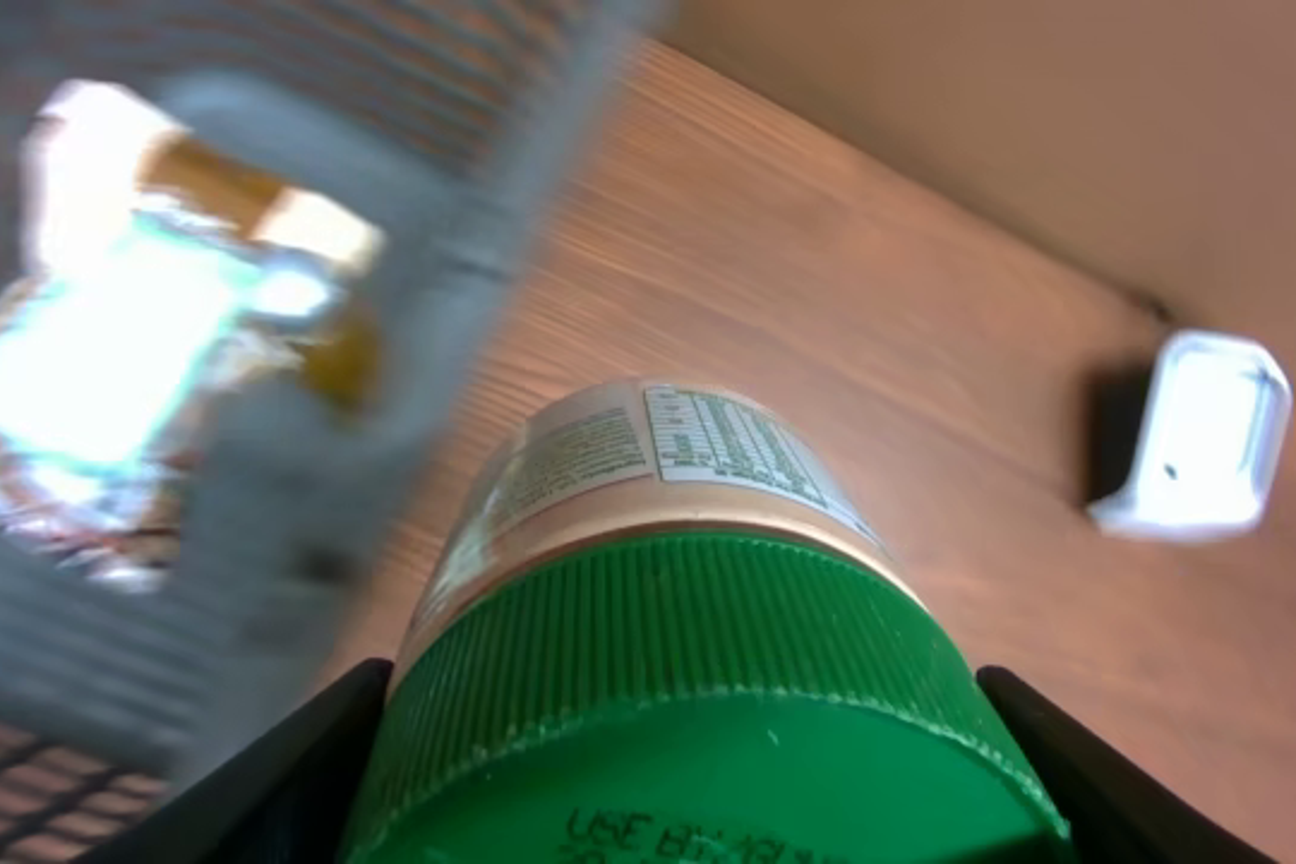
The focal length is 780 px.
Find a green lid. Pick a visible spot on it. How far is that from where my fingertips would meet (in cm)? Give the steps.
Where the fingertips would meet: at (673, 709), depth ≈ 9.5 cm
Green lid: at (697, 699), depth ≈ 6.3 cm
Ahead = object depth − fingertip depth = 6.3 − 9.5 = -3.2 cm
Right of the fingertips ≈ 0.2 cm
Down from the fingertips ≈ -1.2 cm
Distance = √(ahead² + right² + down²) = √((-3.2)² + 0.2² + (-1.2)²) = 3.4 cm
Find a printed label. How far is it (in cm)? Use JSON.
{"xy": [718, 442], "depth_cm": 10.3}
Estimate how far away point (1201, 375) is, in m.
0.494
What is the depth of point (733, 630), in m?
0.070
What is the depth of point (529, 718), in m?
0.063
